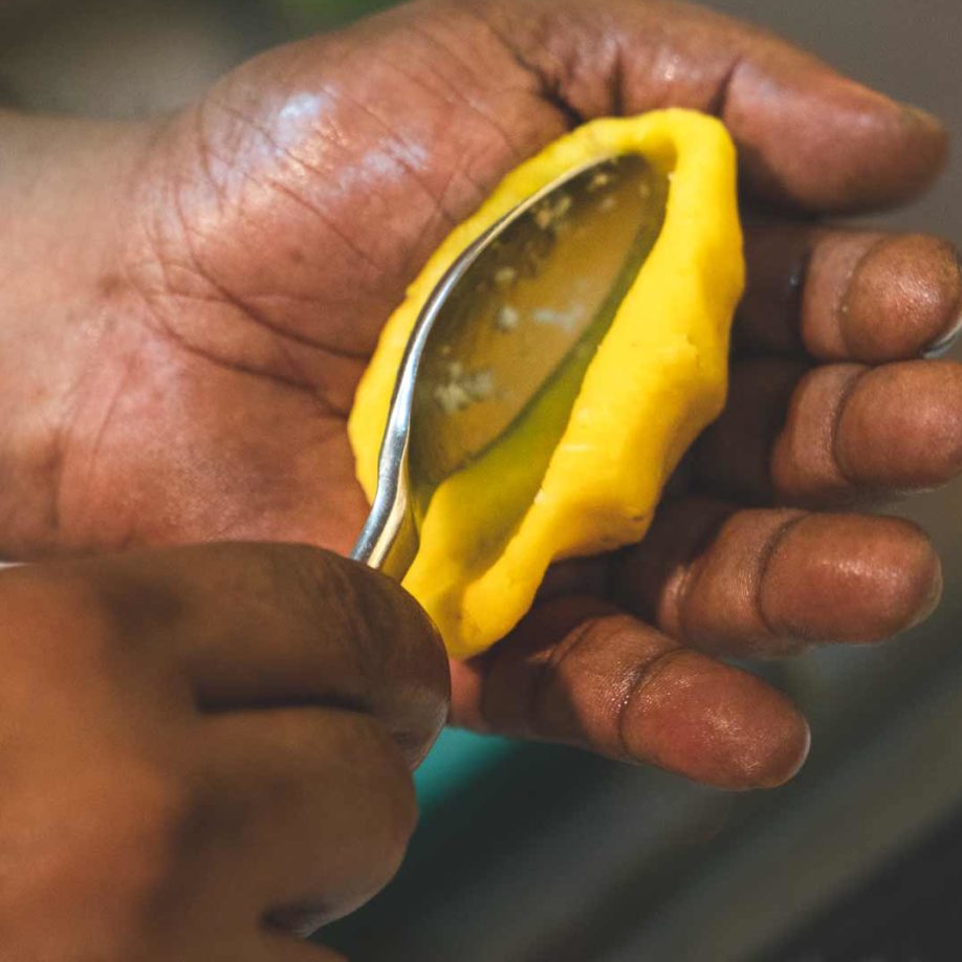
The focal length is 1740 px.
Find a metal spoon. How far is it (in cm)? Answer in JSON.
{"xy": [509, 337], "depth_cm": 24.4}
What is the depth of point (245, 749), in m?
0.178
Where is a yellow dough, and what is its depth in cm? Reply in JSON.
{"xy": [611, 400], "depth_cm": 23.4}
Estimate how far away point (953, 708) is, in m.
0.302
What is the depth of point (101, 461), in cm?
26.6
